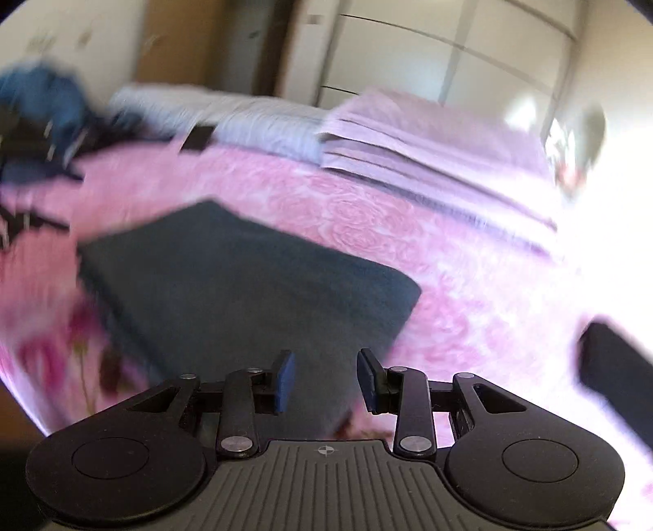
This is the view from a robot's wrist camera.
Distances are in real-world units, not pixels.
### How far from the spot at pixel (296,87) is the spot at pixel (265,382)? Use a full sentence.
The estimated distance from the spot at pixel (296,87) to the spot at pixel (265,382) is 224.4cm.

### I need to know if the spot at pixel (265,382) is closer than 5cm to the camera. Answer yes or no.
no

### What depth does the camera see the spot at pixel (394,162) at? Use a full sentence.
Seen from the camera, the spot at pixel (394,162) lies at a depth of 74.2cm.

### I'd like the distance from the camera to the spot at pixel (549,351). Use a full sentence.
The spot at pixel (549,351) has a depth from the camera of 38.6cm.

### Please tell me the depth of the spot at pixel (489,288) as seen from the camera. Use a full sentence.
The spot at pixel (489,288) has a depth from the camera of 50.1cm.

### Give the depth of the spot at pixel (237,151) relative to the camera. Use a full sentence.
The range from the camera to the spot at pixel (237,151) is 80.6cm.

